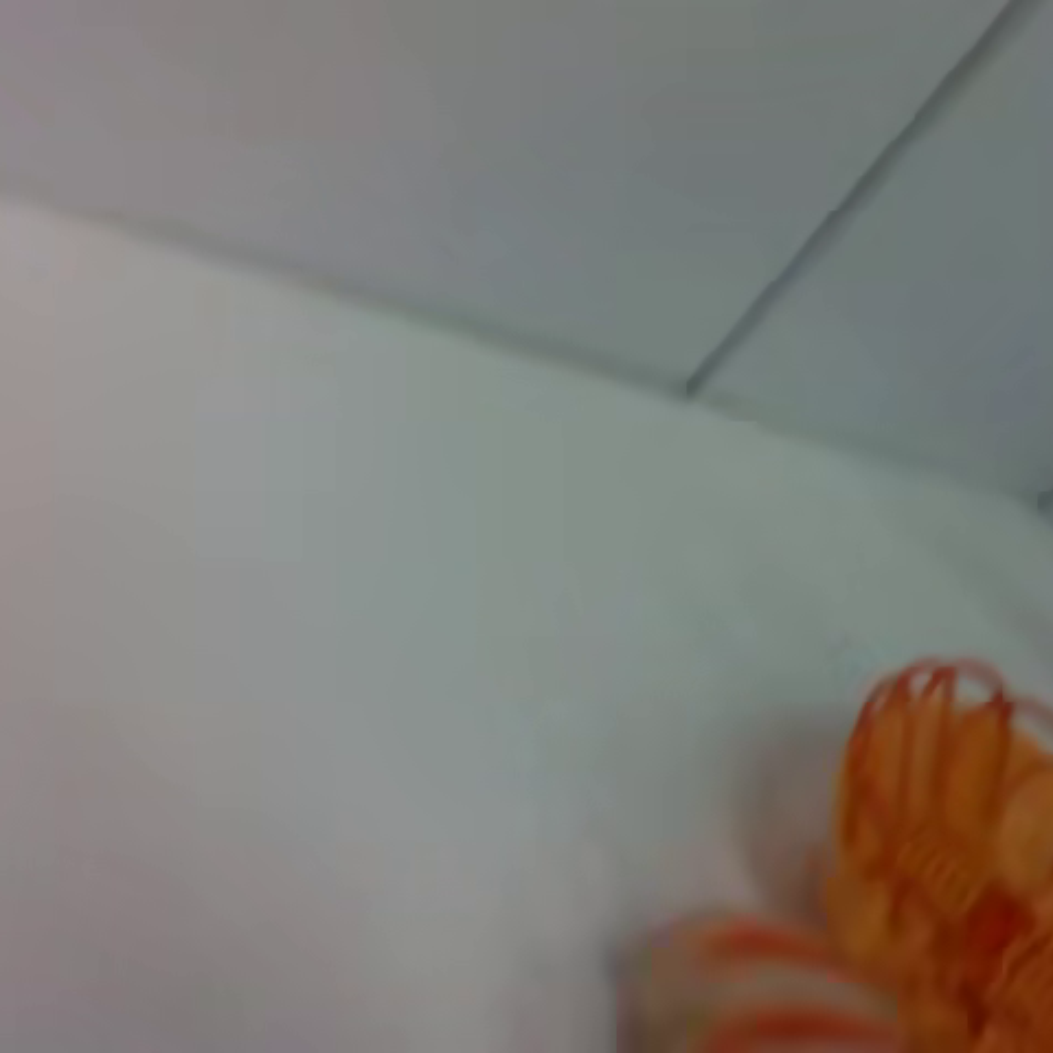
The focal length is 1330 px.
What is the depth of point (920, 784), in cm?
39.6
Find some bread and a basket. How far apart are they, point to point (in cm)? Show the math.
Bread: at (760, 992), depth ~ 25.1 cm
Basket: at (1034, 878), depth ~ 40.8 cm
Offset across the image ~ 10.3 cm
Depth offset = 40.8 - 25.1 = 15.7 cm
Distance = sqrt(offset across the image**2 + depth offset**2) = sqrt(10.3**2 + 15.7**2) = 18.8 cm
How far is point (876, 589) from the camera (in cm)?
57.8
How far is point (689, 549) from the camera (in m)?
0.478
